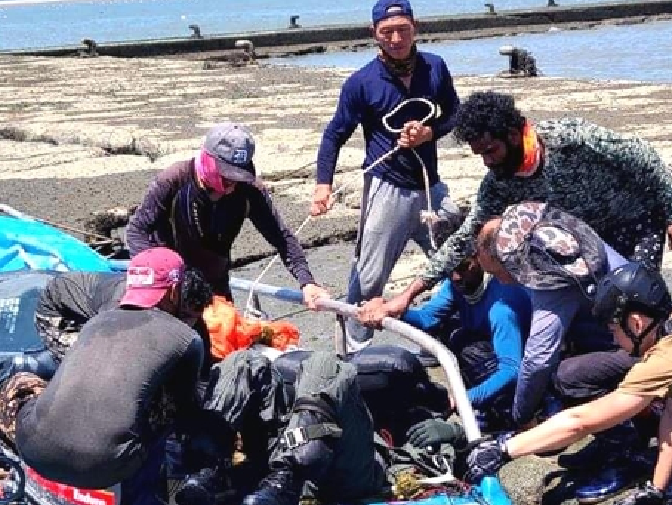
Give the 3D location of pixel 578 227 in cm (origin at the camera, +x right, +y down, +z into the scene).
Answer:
(97, -10, 634)

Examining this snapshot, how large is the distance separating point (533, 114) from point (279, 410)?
13766 millimetres

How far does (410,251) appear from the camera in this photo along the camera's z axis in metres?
11.1

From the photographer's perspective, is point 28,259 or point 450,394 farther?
point 28,259

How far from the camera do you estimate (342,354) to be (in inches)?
298

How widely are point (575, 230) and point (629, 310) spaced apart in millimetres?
572

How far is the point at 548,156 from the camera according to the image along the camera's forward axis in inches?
261

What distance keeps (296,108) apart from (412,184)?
1451cm

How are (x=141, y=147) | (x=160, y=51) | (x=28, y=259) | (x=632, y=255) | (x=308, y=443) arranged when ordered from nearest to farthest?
(x=308, y=443)
(x=632, y=255)
(x=28, y=259)
(x=141, y=147)
(x=160, y=51)

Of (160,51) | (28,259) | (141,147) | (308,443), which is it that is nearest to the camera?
(308,443)

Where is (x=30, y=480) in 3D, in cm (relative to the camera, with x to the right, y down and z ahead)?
(-114, 86, 609)

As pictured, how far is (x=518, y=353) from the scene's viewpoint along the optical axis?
697cm

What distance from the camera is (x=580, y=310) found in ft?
21.3

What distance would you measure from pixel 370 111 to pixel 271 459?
8.90ft

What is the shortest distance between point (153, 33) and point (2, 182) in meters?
63.0

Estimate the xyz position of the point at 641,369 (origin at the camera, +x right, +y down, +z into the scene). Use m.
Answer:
(1.10, 0.42, 5.71)

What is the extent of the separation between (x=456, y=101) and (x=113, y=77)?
80.4 feet

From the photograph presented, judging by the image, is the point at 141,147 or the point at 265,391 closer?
the point at 265,391

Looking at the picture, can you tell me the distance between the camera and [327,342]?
9.04 metres

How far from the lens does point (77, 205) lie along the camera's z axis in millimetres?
14675

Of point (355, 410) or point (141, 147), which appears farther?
point (141, 147)

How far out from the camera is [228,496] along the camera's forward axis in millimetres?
5819

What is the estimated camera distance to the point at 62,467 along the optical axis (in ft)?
17.8
